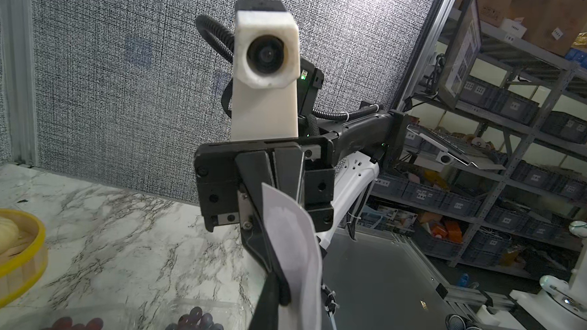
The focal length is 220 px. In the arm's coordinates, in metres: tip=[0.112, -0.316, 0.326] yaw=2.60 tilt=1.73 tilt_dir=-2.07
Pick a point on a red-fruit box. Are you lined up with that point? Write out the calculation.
Red-fruit box: at (94, 329)
Where the gripper would land if it went straight down: (284, 282)
Error right in the picture ≈ -0.173 m
Error up in the picture ≈ 0.130 m, after correcting for the viewing angle (in raw pixels, the point is below the landing spot)
Picture right, in the arm's axes = (cos(yaw), sin(yaw)) = (cos(2.60), sin(2.60)) = (-0.857, 0.516)
Picture up, in the arm's axes = (-sin(yaw), cos(yaw)) = (-0.516, -0.857)
Move = error right × picture right + error up × picture up = -0.173 × (-0.857, 0.516) + 0.130 × (-0.516, -0.857) = (0.081, -0.201) m
Goal = tip + move = (0.112, -0.316) + (0.081, -0.201) = (0.193, -0.517) m
Length of the move = √(0.081² + (-0.201)²) = 0.217 m
Lined up (within 0.02 m)? 0.217 ≥ 0.02, so no
